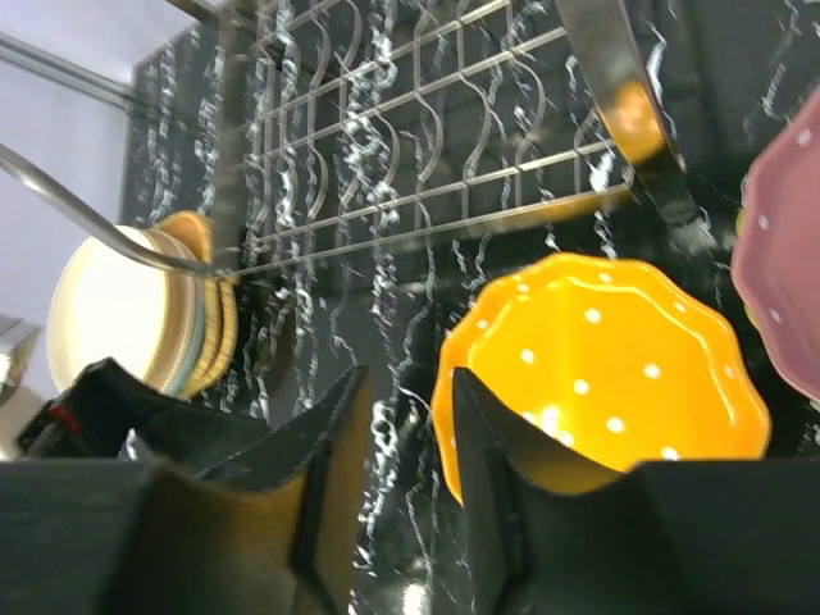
- the pink plate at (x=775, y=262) left or right of hand: right
- gripper advance to level with the pink plate (cm): 9.1
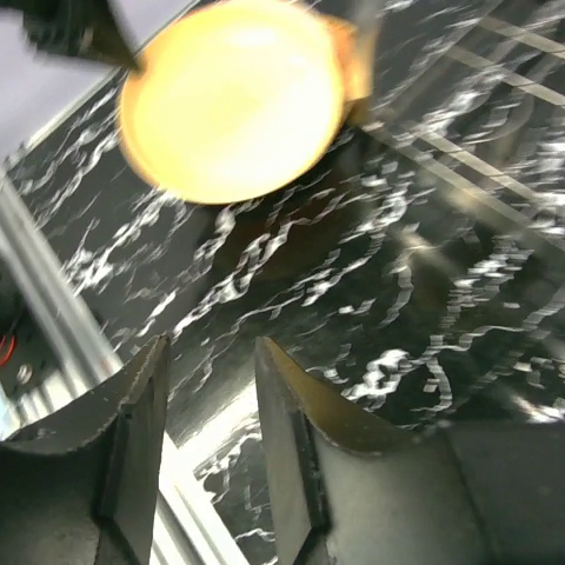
- the smooth tan plate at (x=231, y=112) left or right of hand: right
- gripper advance to level with the smooth tan plate (cm): 33.8
